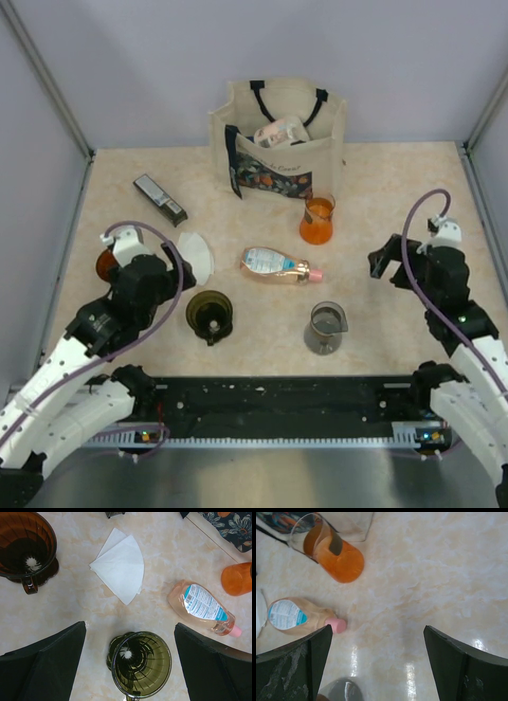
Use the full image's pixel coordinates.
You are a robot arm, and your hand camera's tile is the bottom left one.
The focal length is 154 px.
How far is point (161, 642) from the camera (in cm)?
26.2
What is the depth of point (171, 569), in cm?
38.1
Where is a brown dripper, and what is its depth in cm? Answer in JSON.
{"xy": [25, 545], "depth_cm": 26.4}
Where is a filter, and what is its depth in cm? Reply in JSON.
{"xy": [120, 571], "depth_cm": 32.6}
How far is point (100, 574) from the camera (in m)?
0.319
